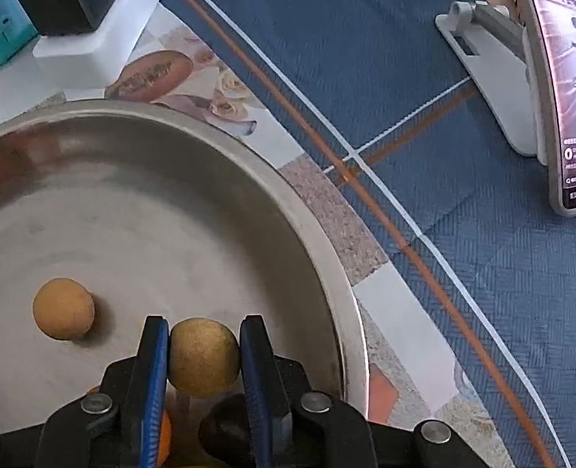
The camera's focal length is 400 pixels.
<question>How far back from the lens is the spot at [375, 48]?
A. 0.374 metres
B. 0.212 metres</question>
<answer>B</answer>
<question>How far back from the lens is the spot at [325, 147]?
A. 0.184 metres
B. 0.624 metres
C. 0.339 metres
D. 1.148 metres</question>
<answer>A</answer>
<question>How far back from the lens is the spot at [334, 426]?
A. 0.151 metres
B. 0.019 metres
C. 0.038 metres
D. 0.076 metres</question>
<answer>D</answer>
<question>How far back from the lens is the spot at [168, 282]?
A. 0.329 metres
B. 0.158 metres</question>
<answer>B</answer>
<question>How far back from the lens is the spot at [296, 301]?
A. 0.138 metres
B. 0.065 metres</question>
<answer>A</answer>
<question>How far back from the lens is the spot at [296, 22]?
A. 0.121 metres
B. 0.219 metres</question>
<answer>B</answer>
